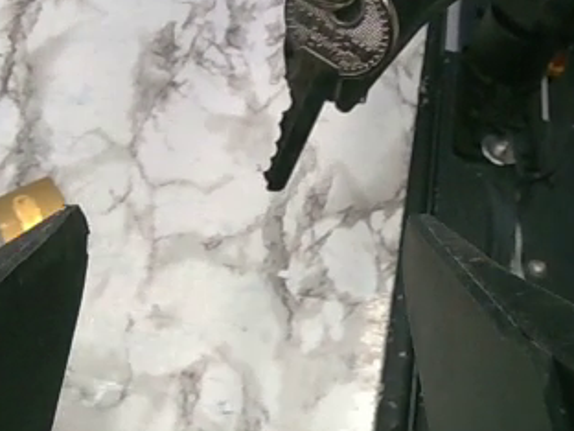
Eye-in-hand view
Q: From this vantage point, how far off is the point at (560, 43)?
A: The image puts the point at (560, 43) at a depth of 511 millimetres.
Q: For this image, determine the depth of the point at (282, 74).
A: The scene depth at the point at (282, 74) is 566 millimetres.
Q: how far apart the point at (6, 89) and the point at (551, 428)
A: The Euclidean distance from the point at (6, 89) to the point at (551, 428) measures 517 millimetres.
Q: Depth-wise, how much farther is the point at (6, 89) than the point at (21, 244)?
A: The camera's distance to the point at (6, 89) is greater than its distance to the point at (21, 244) by 396 millimetres.
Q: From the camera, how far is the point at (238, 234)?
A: The distance from the camera to the point at (238, 234) is 490 millimetres.
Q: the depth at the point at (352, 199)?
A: The distance between the lens and the point at (352, 199) is 517 millimetres.
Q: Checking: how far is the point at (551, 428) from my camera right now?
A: In camera coordinates, the point at (551, 428) has a depth of 72 millimetres.
